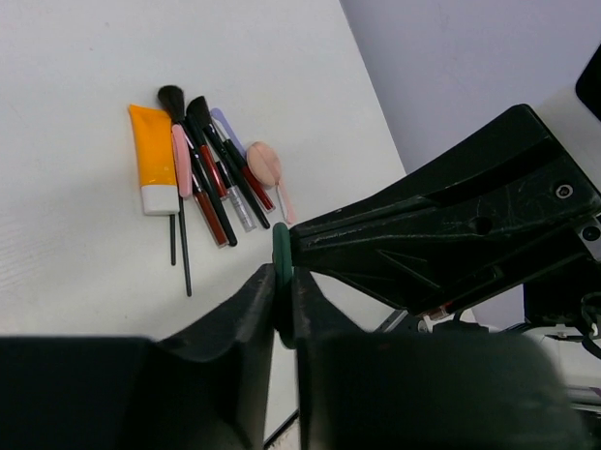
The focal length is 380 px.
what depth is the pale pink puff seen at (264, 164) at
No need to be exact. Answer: It's about 19 in away.
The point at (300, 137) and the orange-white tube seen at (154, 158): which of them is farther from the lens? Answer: My answer is the point at (300, 137).
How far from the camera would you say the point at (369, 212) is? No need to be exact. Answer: 6 in.
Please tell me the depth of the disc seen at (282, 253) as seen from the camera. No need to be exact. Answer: Somewhere near 6 in.
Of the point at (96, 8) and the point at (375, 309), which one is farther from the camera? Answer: The farther one is the point at (375, 309).
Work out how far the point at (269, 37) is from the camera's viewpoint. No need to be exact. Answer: The camera is 22 in from the point at (269, 37).
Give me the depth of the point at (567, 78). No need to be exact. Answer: Estimated at 23 in.
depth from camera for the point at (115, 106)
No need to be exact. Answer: Roughly 15 in.
